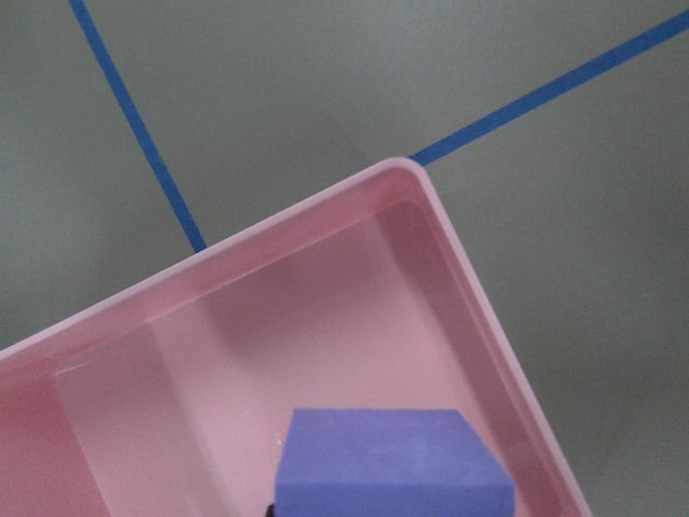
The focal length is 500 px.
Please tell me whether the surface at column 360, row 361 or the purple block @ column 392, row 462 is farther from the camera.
The surface at column 360, row 361 is deeper.
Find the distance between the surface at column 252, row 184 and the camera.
Depth: 314 mm.
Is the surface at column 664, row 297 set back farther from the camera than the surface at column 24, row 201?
no
